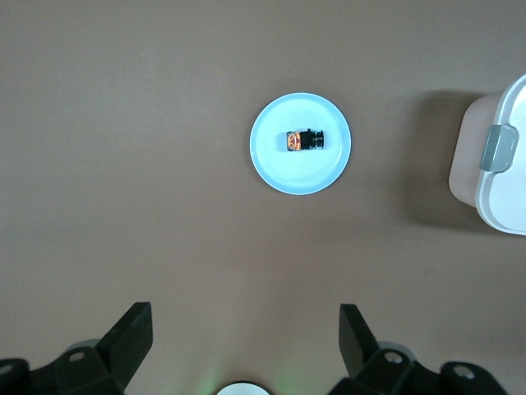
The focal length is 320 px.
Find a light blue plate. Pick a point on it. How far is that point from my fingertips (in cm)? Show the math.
Where the fingertips would meet: at (245, 321), depth ≈ 16.4 cm
Light blue plate: at (277, 172), depth ≈ 60.9 cm
Forward = object depth - fingertip depth = 60.9 - 16.4 = 44.5 cm
Right of the fingertips ≈ 3.3 cm
Down from the fingertips ≈ -11.7 cm
Straight-line distance = √(forward² + right² + down²) = √(44.5² + 3.3² + (-11.7)²) = 46.1 cm
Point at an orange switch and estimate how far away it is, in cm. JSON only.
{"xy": [304, 140], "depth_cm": 57.6}
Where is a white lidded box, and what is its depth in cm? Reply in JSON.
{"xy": [493, 177], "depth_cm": 45.4}
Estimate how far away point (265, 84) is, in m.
0.587
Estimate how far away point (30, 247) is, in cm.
66.3
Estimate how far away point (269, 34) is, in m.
0.571
